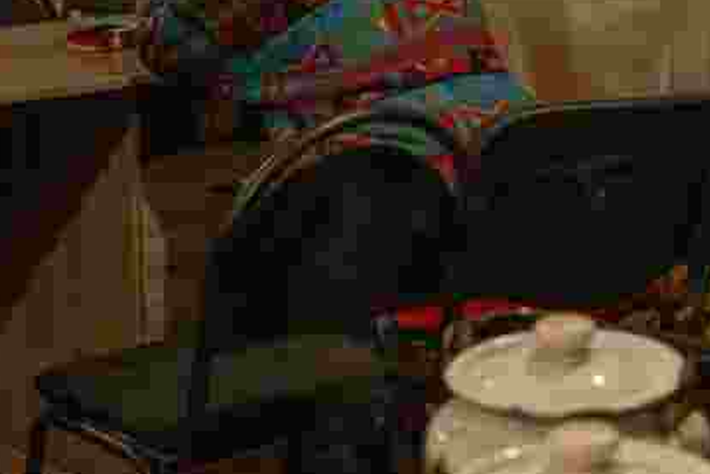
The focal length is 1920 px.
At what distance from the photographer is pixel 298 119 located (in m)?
2.72

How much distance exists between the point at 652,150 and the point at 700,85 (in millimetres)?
1323

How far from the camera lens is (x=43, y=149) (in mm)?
3118

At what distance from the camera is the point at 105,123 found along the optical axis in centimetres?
305

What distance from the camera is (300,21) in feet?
8.69

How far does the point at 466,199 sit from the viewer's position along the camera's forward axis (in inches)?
87.2

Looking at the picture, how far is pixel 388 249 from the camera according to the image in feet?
7.35

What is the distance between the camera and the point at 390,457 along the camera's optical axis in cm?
294

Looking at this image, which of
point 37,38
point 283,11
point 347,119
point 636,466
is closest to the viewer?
point 636,466

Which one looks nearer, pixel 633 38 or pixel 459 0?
pixel 459 0

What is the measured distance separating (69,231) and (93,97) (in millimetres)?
305

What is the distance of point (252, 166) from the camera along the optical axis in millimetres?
3151

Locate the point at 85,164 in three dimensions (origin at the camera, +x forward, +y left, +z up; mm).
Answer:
(3108, 430, 116)

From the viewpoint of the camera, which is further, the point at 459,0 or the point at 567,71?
the point at 567,71

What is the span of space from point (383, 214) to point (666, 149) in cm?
37

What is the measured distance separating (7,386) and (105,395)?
1081 mm

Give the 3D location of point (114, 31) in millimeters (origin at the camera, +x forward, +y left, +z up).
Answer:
(3139, 387, 332)

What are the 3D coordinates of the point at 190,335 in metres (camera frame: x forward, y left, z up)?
(2.61, 0.22, -0.13)

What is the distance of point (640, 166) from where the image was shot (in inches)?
91.1

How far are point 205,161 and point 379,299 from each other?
96 cm

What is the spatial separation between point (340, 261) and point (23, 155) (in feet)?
3.44

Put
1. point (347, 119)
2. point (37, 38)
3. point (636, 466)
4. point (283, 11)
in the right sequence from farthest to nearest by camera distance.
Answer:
1. point (37, 38)
2. point (283, 11)
3. point (347, 119)
4. point (636, 466)

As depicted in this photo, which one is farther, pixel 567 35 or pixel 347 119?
pixel 567 35
